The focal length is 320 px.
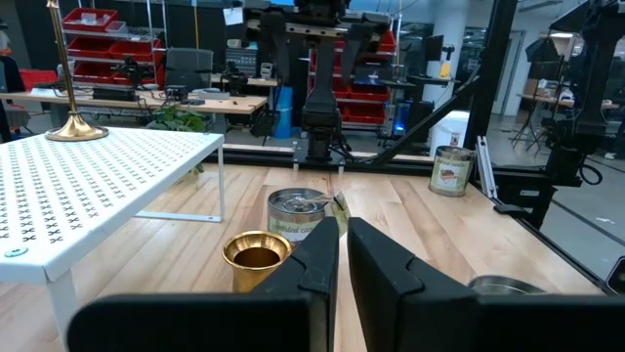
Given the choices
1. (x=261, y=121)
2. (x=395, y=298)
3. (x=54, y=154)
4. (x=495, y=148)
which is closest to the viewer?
(x=395, y=298)

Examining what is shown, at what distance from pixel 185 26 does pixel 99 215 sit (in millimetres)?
4959

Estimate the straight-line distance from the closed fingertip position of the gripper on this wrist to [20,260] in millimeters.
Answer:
176

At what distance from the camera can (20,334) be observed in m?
0.278

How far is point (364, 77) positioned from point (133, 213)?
437.1cm

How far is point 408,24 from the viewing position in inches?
165.18

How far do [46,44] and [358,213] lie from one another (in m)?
5.387

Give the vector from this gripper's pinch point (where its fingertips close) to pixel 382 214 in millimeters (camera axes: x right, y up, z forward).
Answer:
(107, -43, 444)

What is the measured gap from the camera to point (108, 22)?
13.528ft

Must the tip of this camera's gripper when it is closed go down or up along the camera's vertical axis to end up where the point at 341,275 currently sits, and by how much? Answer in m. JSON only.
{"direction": "down", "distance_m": 0.098}

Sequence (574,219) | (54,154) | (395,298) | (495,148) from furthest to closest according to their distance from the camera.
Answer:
(495,148) → (574,219) → (54,154) → (395,298)

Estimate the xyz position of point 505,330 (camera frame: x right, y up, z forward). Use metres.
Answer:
(0.022, -0.017, 0.036)

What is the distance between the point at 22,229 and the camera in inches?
7.60

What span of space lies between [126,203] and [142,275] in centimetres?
17.1

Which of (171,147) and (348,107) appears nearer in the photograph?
(171,147)

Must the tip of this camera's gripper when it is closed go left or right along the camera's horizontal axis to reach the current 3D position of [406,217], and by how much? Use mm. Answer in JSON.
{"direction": "right", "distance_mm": 149}

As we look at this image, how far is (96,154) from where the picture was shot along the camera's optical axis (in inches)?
13.14

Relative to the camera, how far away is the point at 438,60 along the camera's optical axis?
11.412ft

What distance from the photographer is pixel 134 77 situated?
2.551 metres

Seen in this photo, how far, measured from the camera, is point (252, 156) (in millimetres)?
773

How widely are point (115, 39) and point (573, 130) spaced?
16.490ft

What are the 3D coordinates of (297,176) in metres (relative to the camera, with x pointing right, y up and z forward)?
(-0.040, 0.006, 0.712)

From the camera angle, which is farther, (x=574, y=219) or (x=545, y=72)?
(x=545, y=72)

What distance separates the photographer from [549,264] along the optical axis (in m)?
0.439

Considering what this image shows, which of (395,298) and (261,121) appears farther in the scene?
(261,121)

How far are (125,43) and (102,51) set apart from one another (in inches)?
16.55

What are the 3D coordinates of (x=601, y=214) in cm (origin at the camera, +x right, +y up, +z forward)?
(233.2, -28.9, 255.1)
